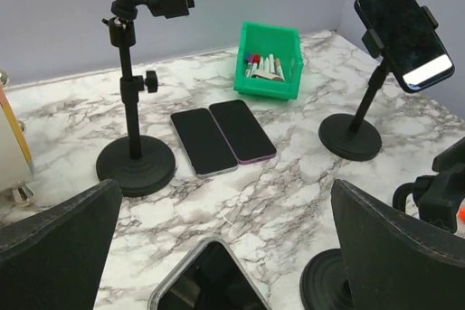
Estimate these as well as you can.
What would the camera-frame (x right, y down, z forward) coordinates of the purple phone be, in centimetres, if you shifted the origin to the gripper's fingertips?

(2.3, -1.5, 42.9)

